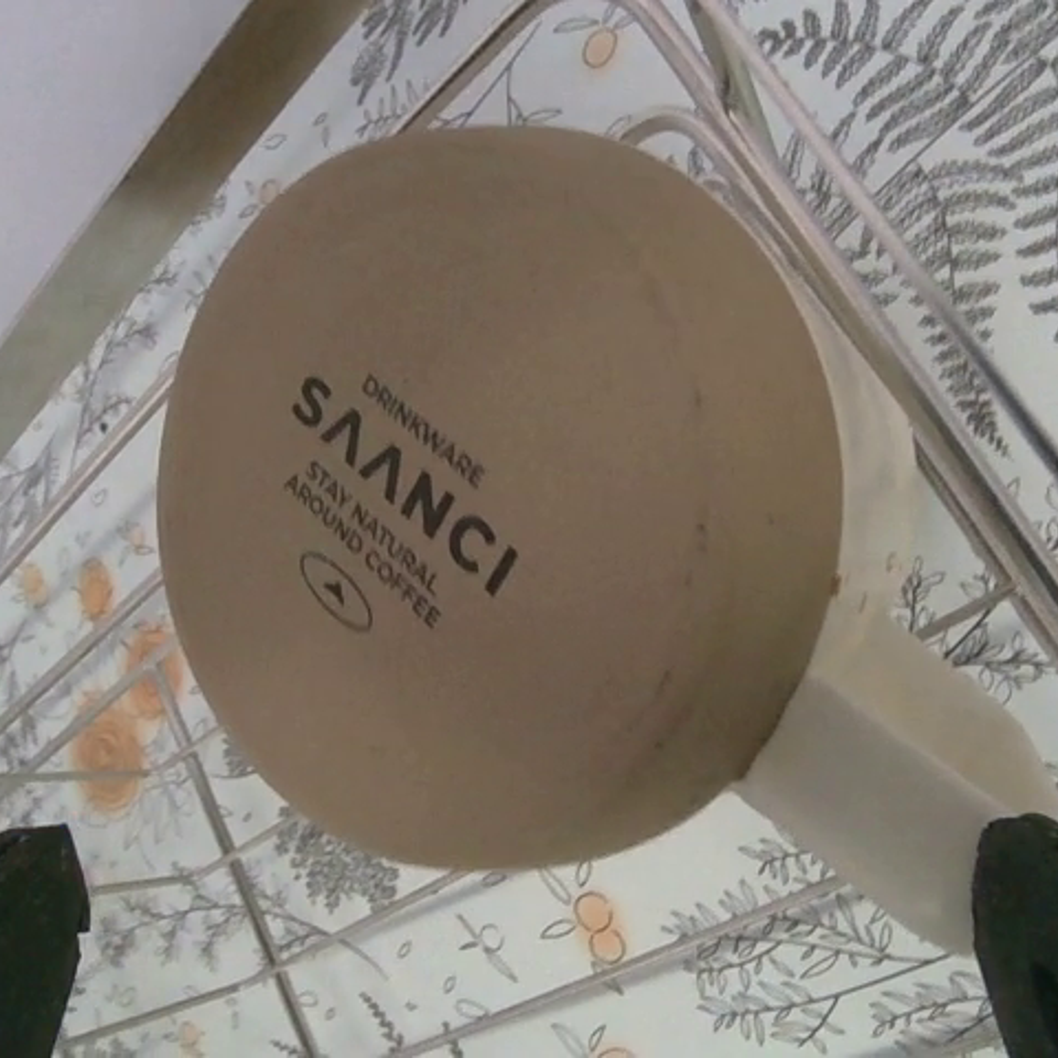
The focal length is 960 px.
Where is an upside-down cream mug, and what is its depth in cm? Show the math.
Pixel: (492, 486)
Opposite edges: (574, 857), (683, 176)
Size in pixels = √((683 - 574)² + (857 - 176)²) = 690 px
Actual size ≈ 7.3 cm
Distance from the camera = focal length × actual size / size in pixels = 960 × 7.3 / 690 = 10.2 cm
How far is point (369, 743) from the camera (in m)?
0.115
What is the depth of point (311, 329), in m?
0.116
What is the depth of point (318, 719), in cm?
11.9
